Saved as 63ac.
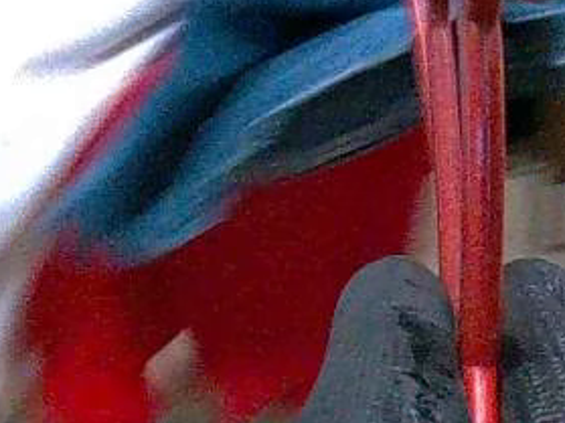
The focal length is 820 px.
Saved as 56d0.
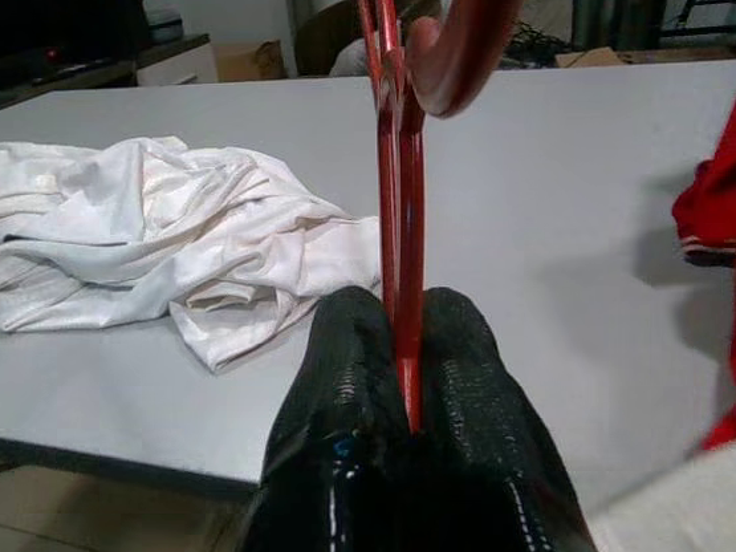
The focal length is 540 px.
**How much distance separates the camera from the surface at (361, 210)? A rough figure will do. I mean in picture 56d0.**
approx. 408 millimeters

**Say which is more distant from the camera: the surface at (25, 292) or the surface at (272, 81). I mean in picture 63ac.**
the surface at (25, 292)

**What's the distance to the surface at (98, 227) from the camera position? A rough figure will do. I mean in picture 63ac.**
approx. 345 millimeters

